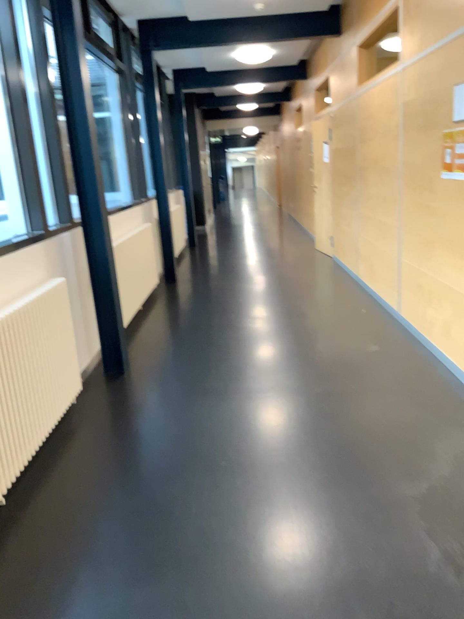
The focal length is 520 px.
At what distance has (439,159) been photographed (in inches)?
133

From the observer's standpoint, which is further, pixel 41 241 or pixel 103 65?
pixel 103 65

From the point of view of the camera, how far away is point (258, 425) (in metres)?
2.92

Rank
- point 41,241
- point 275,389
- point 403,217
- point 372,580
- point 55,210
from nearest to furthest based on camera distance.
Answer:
point 372,580, point 41,241, point 275,389, point 55,210, point 403,217

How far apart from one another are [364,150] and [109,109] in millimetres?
2583

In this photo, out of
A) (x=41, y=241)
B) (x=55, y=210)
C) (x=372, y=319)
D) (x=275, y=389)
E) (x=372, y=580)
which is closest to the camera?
(x=372, y=580)

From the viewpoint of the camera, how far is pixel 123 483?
8.10 feet

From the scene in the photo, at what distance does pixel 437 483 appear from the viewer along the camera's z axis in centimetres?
231

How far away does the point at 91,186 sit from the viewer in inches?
137

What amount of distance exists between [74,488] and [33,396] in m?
0.50

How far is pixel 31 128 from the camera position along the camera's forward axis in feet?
10.6

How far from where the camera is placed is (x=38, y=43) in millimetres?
3506

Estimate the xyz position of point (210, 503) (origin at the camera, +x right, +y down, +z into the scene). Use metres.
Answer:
(-0.09, 0.88, 2.28)

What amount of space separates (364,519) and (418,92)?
10.1 ft

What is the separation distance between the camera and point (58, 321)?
3023 millimetres

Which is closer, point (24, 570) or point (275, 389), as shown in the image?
point (24, 570)

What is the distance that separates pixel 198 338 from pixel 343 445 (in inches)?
80.9

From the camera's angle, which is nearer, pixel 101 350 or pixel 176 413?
pixel 176 413

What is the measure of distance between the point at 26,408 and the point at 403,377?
2.36m

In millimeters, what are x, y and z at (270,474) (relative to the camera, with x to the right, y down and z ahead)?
(189, 815, 2463)

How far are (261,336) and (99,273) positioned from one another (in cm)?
145

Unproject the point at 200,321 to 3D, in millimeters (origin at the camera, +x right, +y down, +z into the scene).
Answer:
(-286, 178, 4863)

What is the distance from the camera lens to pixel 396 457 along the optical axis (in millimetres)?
2520
